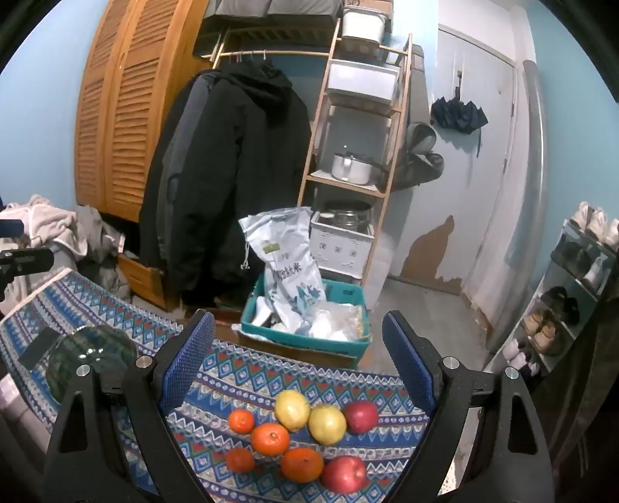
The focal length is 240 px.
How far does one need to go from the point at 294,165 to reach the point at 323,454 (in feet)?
2.78

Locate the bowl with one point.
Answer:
(91, 348)

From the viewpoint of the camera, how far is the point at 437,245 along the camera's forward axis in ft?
4.94

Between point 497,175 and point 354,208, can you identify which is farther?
point 497,175

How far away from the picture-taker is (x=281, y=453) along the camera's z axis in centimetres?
27.9

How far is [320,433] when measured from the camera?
305 millimetres

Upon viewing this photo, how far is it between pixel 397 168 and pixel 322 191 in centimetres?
35.9

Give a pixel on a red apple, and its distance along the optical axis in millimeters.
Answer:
(361, 416), 325 millimeters

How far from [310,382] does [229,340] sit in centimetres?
45.4

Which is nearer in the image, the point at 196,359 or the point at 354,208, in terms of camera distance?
the point at 196,359

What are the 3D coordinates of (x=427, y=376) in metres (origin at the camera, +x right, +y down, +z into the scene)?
(0.045, 0.044, 0.066)

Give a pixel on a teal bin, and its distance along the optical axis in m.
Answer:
(306, 341), 0.585 m

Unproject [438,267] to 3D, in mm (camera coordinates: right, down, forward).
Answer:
(1034, 131, 1566)

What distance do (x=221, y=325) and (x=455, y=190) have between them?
159.6cm

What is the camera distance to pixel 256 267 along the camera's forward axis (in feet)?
2.27

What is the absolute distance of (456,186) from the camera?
1.32 m

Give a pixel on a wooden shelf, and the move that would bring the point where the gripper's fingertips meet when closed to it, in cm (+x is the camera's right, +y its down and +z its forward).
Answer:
(348, 185), offset (16.3, -25.5, 64.3)

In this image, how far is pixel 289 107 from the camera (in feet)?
2.57

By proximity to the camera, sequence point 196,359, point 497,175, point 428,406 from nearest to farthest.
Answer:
1. point 428,406
2. point 196,359
3. point 497,175

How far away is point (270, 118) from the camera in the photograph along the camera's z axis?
727mm

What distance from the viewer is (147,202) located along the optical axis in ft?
2.21
